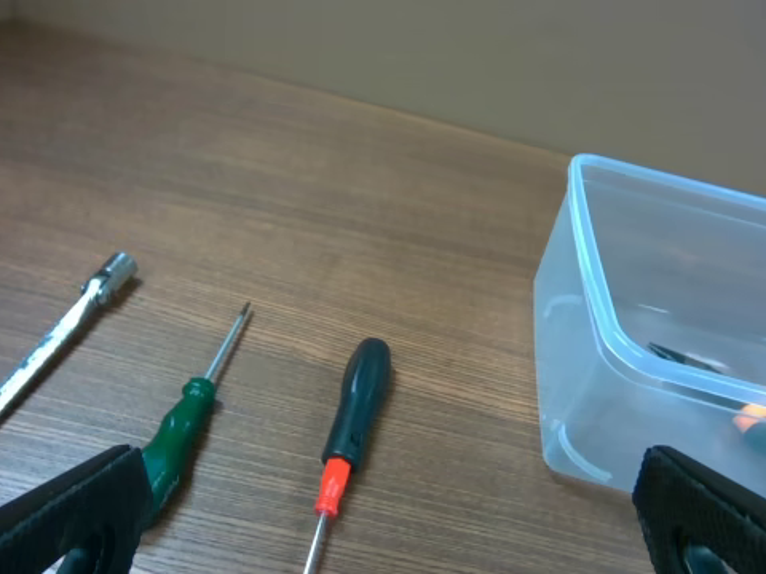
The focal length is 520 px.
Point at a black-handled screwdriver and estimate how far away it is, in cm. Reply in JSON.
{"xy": [369, 367], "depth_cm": 26.9}
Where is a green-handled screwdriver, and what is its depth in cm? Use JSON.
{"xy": [169, 447], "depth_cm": 22.0}
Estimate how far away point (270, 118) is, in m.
0.507
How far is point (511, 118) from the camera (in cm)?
56.8
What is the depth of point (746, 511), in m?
0.068
